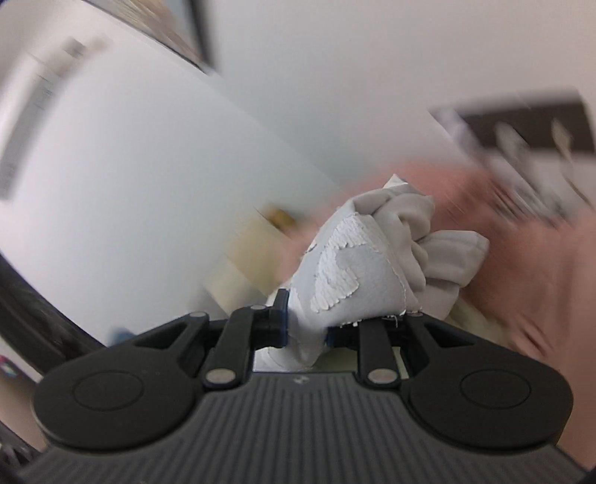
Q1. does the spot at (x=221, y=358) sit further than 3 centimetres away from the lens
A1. Yes

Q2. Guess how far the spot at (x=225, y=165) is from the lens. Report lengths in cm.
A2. 122

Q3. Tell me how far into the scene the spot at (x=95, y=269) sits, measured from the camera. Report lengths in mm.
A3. 1180

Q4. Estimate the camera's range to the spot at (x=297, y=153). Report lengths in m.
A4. 1.27

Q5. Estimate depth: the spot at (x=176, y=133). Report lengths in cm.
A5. 114

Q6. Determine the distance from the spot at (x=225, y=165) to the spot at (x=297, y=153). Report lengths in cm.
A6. 34

